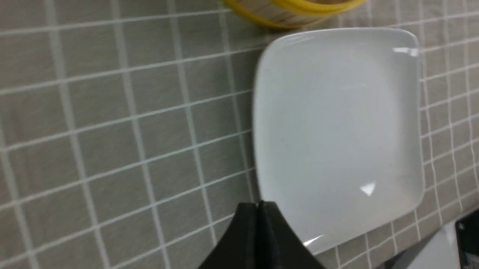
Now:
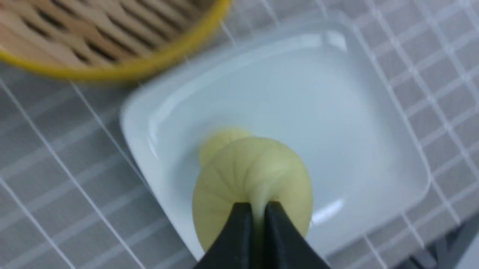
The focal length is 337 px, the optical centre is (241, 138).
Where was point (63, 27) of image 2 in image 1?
out of view
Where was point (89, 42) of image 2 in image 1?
out of view
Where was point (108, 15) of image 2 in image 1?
out of view
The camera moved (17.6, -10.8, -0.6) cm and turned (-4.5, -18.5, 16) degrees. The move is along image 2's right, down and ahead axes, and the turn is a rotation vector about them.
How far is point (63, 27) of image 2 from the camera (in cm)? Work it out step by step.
Match in image 1: out of view, so can't triangulate
Estimated depth: about 29.7 cm
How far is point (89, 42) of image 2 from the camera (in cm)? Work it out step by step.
Match in image 1: out of view, so can't triangulate
Estimated depth: about 29.8 cm
